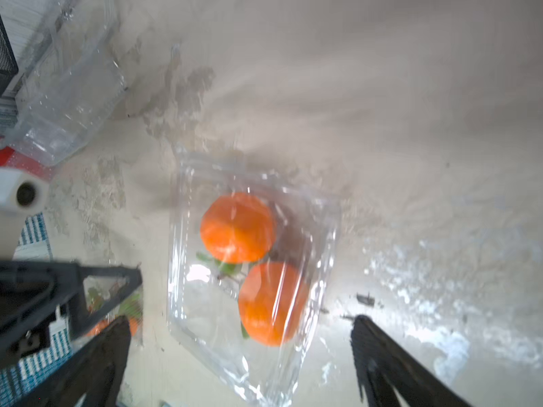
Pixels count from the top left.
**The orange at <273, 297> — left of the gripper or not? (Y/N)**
N.

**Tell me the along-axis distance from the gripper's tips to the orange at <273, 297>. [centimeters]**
Looks like 8.0 cm.

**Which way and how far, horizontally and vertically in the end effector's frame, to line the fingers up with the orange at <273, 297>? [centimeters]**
The gripper should go 2.7 cm right and 6.9 cm down.

